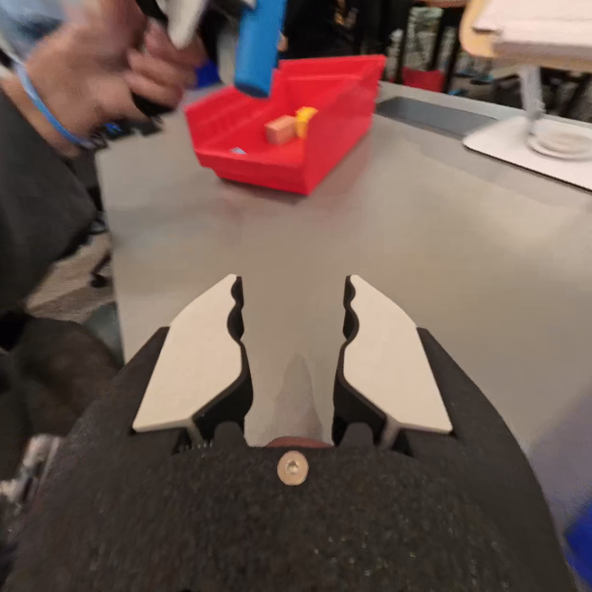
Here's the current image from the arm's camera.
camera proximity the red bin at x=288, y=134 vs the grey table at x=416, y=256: The grey table
